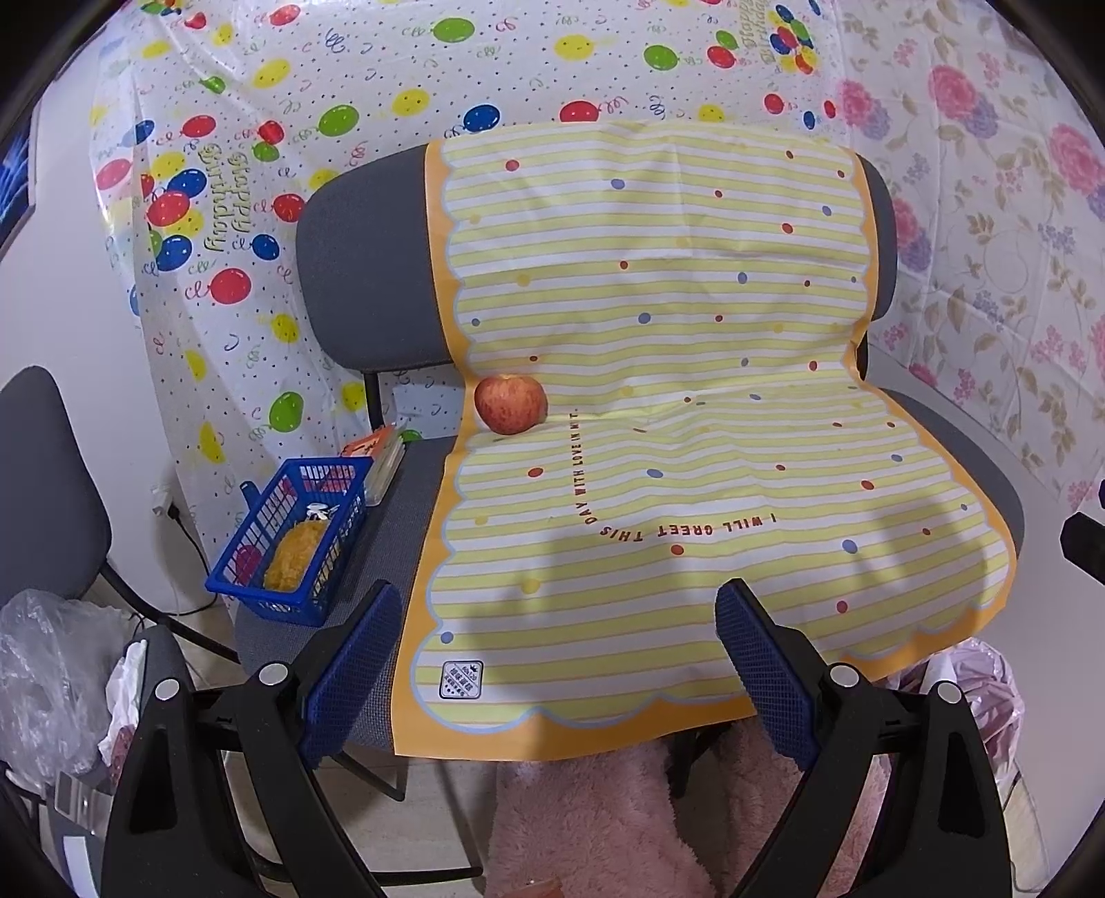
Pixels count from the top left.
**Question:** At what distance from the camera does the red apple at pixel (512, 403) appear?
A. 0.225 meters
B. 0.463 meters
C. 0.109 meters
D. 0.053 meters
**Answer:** B

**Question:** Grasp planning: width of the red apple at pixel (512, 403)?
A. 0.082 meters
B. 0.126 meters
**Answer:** A

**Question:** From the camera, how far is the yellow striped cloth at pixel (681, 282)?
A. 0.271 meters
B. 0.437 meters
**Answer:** B

